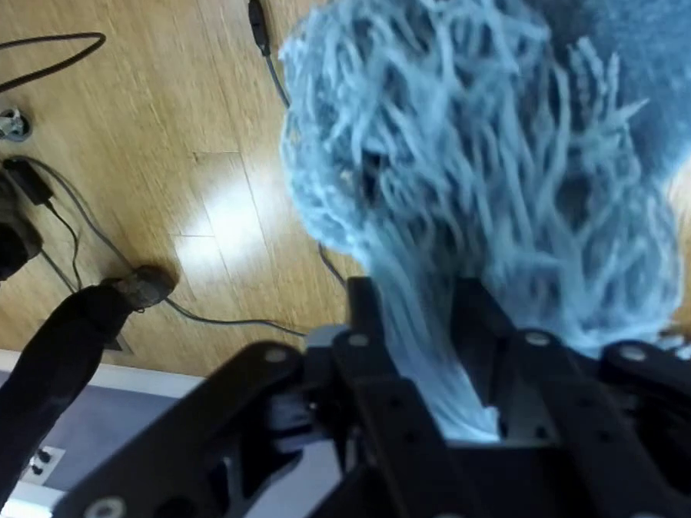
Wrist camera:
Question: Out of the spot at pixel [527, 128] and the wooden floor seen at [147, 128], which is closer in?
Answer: The spot at pixel [527, 128].

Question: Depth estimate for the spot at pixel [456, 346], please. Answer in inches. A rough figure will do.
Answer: 7 in.

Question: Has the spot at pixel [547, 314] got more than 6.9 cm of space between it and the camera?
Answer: Yes.

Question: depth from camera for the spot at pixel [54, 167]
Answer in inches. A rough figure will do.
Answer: 58 in.

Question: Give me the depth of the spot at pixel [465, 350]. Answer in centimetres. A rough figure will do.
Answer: 16 cm.

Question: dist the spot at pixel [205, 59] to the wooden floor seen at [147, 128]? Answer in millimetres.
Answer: 267 mm.

